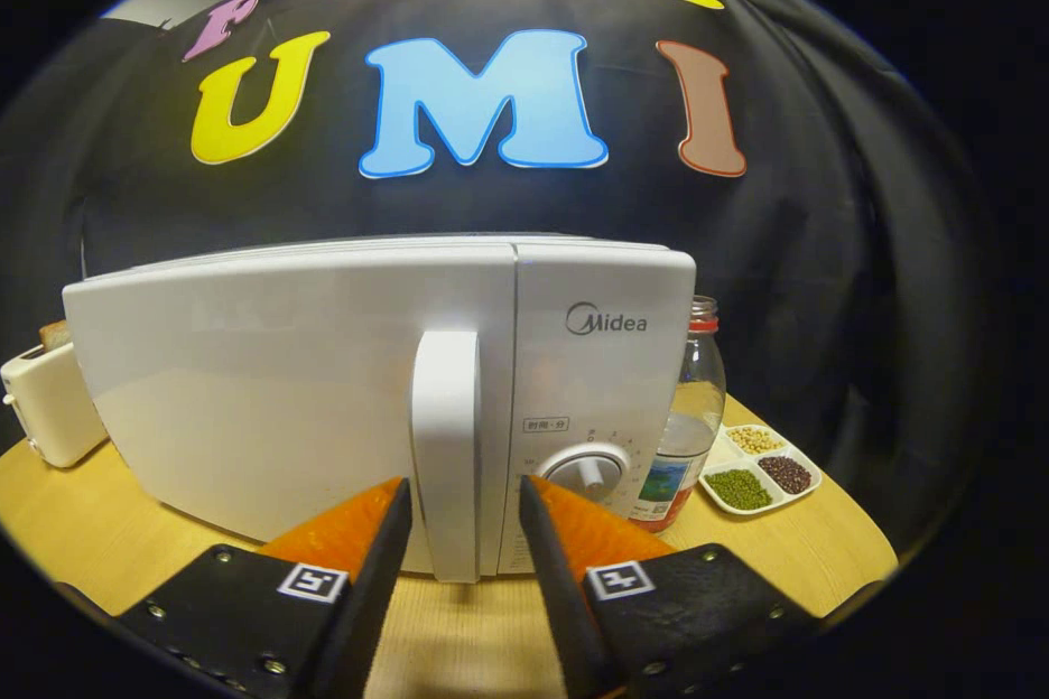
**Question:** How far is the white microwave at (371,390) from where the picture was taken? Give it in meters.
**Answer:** roughly 0.13 meters

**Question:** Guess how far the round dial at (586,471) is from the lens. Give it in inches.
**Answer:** roughly 6 inches

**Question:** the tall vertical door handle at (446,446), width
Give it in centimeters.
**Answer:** roughly 2 centimeters

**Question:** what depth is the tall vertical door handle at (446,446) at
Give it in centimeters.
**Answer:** roughly 11 centimeters

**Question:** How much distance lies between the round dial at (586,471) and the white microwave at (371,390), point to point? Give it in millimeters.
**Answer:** roughly 96 millimeters

